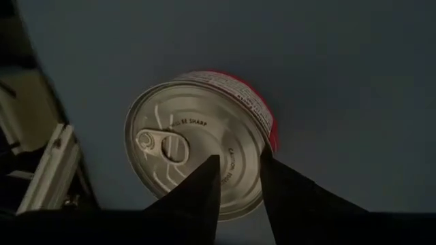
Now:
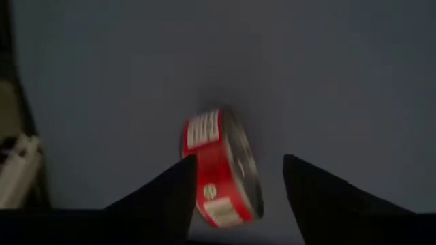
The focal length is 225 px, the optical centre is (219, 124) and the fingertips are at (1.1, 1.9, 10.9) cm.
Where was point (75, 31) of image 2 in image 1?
out of view
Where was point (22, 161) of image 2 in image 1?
[58, 153]
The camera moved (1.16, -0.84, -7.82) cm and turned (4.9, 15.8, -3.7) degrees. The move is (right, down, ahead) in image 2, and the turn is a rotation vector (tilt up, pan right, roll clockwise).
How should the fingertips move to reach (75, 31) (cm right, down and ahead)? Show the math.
Match in image 1: out of view, so can't triangulate
Estimated depth ≈ 18.6 cm
Right of the camera ≈ -12.1 cm
Down from the camera ≈ -7.8 cm
From the fingertips = (right, down, depth) − fingertips = (-12.1, -7.8, 18.6) − (1.1, 1.9, 10.9) = (-13.2, -9.7, 7.7) cm
Is that point where the fingertips would close? no
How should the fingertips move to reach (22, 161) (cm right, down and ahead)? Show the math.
Match in image 1: (58, 153)
Lens distortion: small
With the camera's turn undone = (58, 153) rotated by (-4.9, -15.8, 3.7) degrees = (-70, 169)
Shift in x = -70 − 22 = -92 px
Pixels from centre = -70 − 219 = -289 px
Depth = (focal length × move right − pixels from centre × move ahead) / shift = (225 × 1.16 − (-289) × (-7.82)) / (-92) = (261 − 2259.98) / (-92) = -1998.98 / (-92) = 21.7 cm
Right of the camera ≈ -19.4 cm
Down from the camera ≈ 3.7 cm
From the fingertips = (right, down, depth) − fingertips = (-19.4, 3.7, 21.7) − (1.1, 1.9, 10.9) = (-20.5, 1.8, 10.8) cm
Is that point where the fingertips would close? no
